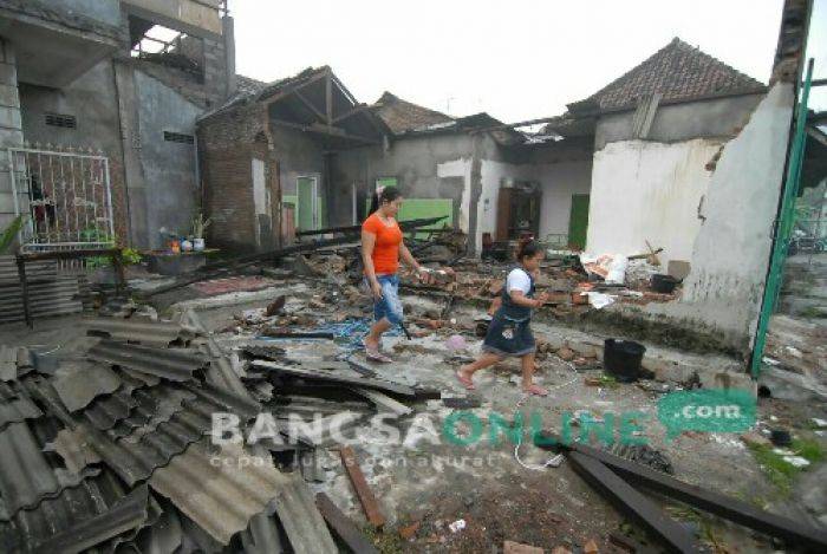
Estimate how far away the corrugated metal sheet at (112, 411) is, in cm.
268.4
